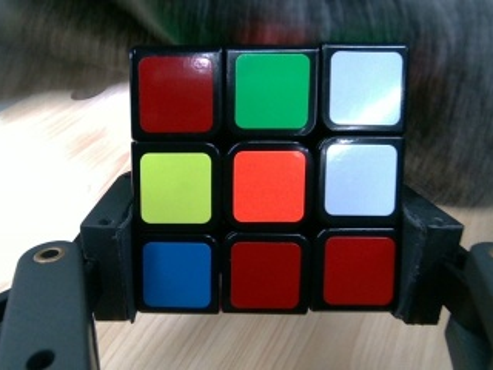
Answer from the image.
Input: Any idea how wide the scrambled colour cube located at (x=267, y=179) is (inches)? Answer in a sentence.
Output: The scrambled colour cube located at (x=267, y=179) is roughly 2.5 in across.
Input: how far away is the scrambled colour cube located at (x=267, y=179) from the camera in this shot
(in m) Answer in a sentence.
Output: The distance from the camera to the scrambled colour cube located at (x=267, y=179) is 0.079 m.
